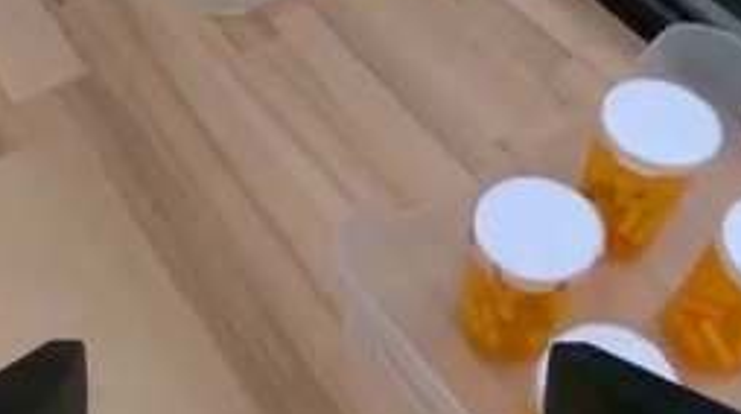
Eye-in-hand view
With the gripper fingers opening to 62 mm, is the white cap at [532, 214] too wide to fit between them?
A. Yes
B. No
B

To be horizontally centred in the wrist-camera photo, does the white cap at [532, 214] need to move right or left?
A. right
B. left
B

